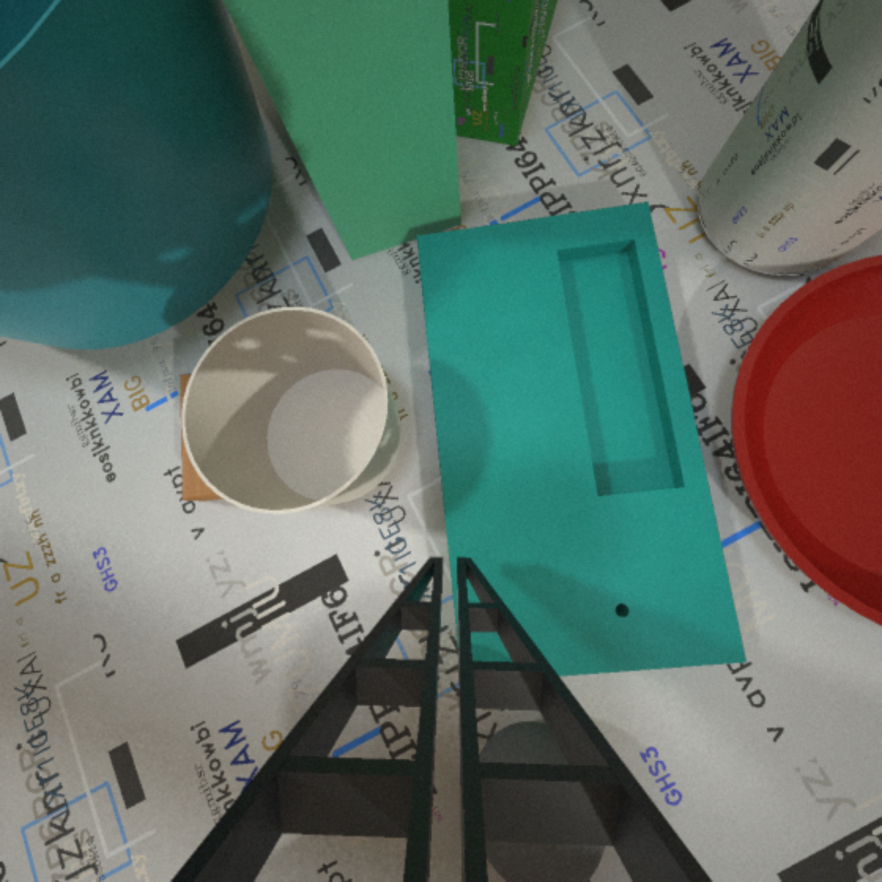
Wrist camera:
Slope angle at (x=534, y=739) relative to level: 76 deg
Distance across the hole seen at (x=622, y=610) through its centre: 0.005 m
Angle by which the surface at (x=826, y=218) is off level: 90 deg
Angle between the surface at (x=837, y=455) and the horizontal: 0 deg
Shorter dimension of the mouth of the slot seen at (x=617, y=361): 0.031 m
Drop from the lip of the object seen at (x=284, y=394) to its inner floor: 0.047 m
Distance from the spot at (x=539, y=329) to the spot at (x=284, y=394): 0.113 m
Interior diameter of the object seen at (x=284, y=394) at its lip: 0.066 m
